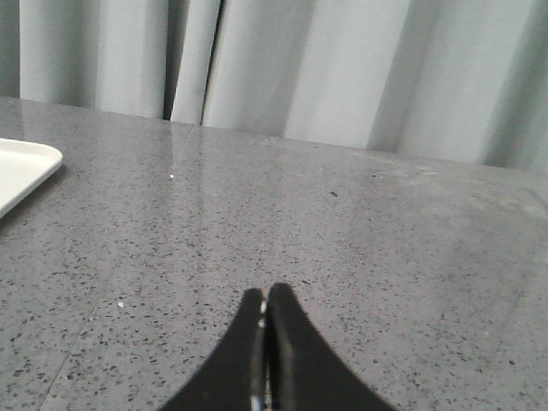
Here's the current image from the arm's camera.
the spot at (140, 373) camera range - 21.4 centimetres.
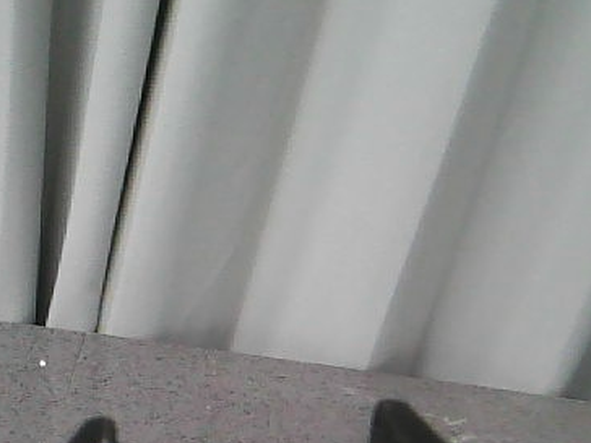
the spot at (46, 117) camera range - 59.3 centimetres.
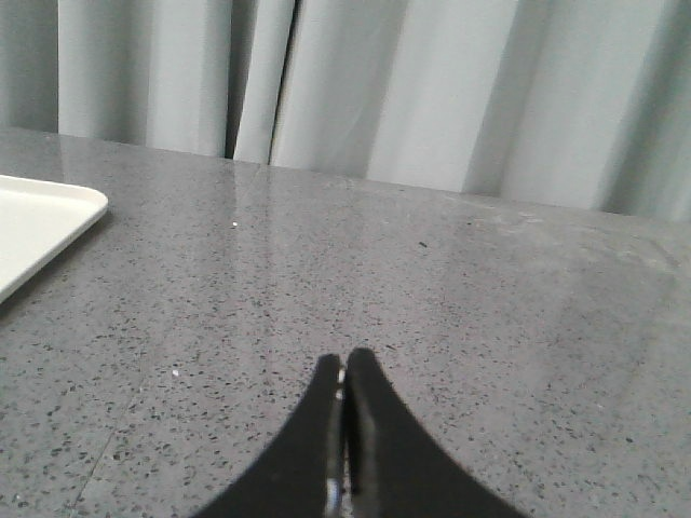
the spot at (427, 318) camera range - 34.3 centimetres.
